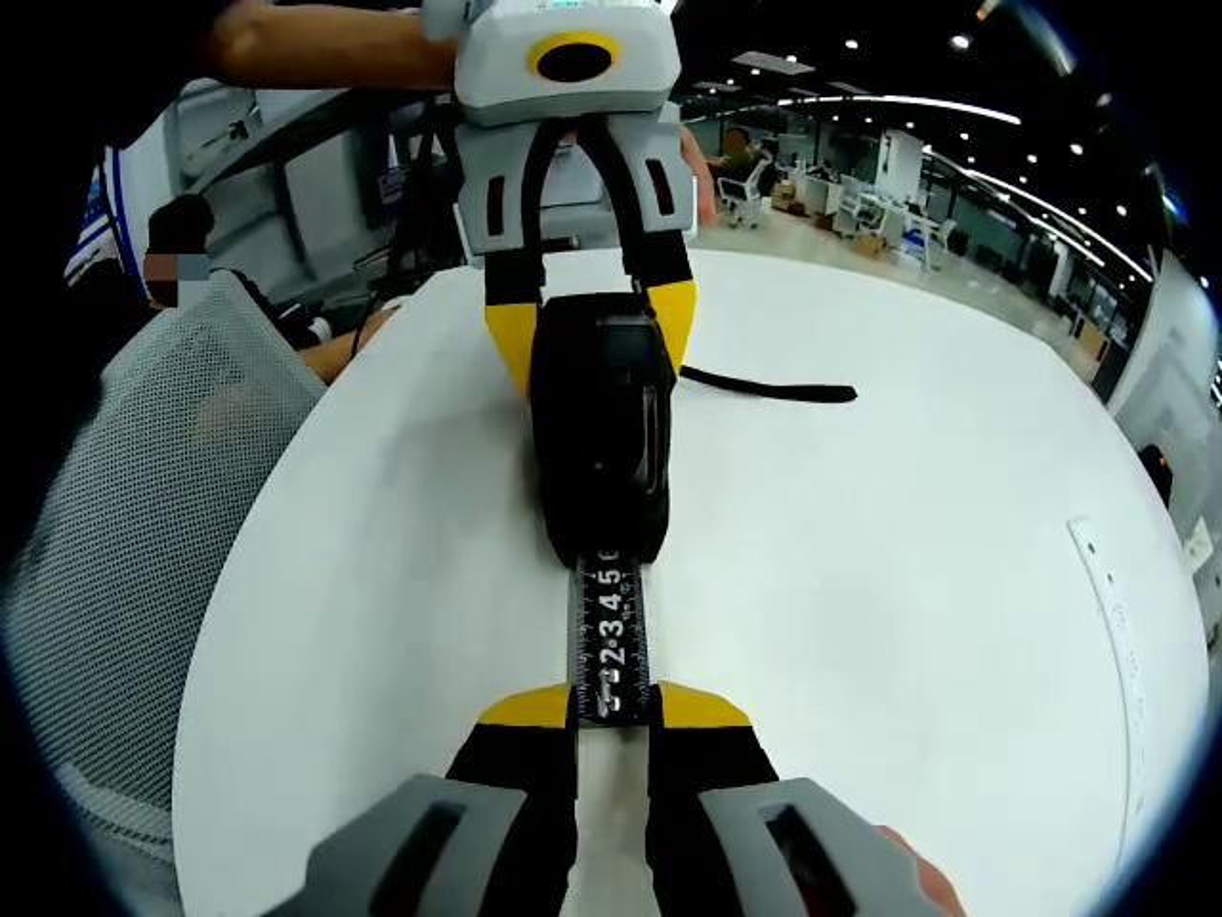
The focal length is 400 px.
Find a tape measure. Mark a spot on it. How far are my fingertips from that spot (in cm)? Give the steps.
Where the fingertips would meet: at (628, 671), depth: about 12.5 cm
Tape measure: at (608, 640), depth: about 12.6 cm
Forward = object depth - fingertip depth = 12.6 - 12.5 = 0.1 cm
Right of the fingertips: about -0.7 cm
Down from the fingertips: about -1.1 cm
Distance = sqrt(forward^2 + right^2 + down^2) = sqrt(0.1^2 + (-0.7)^2 + (-1.1)^2) = 1.3 cm
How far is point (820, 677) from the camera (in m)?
0.127
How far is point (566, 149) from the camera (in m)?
0.758
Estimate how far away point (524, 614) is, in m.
0.149
